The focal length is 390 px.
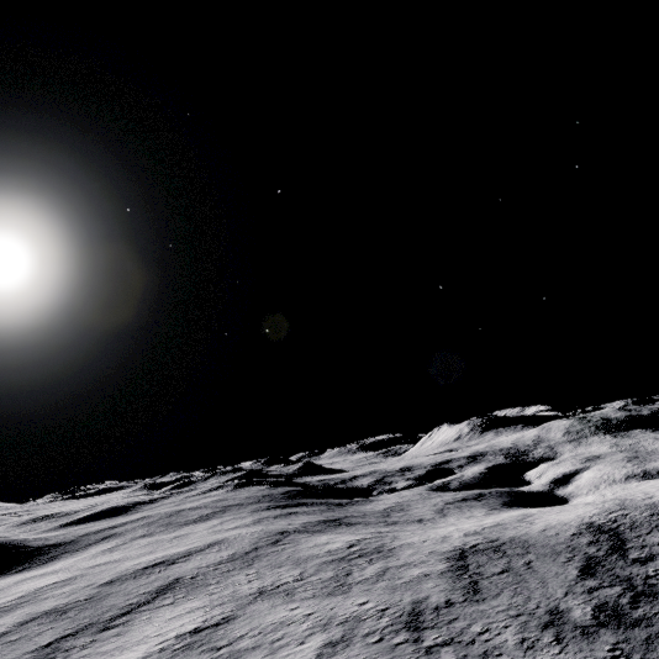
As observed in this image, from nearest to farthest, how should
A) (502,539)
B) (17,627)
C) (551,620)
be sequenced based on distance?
(551,620), (502,539), (17,627)

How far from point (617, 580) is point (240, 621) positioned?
3819 cm

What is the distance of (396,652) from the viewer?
28.8 m

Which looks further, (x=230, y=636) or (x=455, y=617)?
(x=230, y=636)

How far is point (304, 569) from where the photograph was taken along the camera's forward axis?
2111 inches

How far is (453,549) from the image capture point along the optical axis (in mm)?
50432

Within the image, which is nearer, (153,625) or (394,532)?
(153,625)

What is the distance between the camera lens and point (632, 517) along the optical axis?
5041cm

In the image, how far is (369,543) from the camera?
61.5m

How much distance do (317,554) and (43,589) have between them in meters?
55.1

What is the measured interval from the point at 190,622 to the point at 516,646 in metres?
35.5

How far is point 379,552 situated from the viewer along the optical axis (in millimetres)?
54964

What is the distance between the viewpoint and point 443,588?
39319 mm

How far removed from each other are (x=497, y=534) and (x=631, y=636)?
28676 mm

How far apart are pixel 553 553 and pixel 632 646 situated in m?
19.3

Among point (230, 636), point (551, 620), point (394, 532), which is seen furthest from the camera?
point (394, 532)

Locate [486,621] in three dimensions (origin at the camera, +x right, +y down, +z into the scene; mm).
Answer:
(13416, 25165, 31477)

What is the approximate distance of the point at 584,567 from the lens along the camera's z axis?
38811 mm

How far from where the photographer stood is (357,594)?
137ft

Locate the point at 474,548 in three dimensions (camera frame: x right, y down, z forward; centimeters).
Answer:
(1925, 2956, 4954)

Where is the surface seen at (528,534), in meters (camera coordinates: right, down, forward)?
(27.52, 28.95, 51.35)

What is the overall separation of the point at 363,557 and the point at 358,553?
2368mm

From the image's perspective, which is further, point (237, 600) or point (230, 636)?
point (237, 600)
